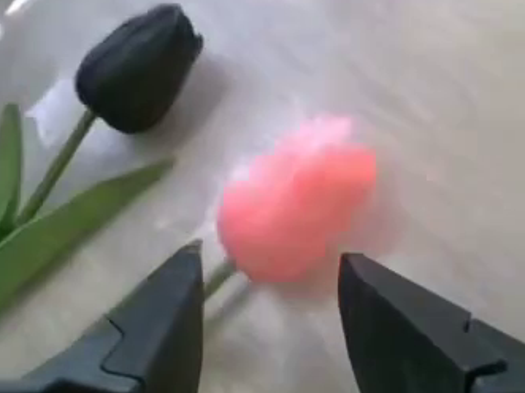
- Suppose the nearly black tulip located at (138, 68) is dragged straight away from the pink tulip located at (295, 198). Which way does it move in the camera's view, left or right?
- Left.
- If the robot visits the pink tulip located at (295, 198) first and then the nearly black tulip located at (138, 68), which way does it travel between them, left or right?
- Left.
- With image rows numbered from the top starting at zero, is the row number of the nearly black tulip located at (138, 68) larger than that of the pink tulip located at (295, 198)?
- No.
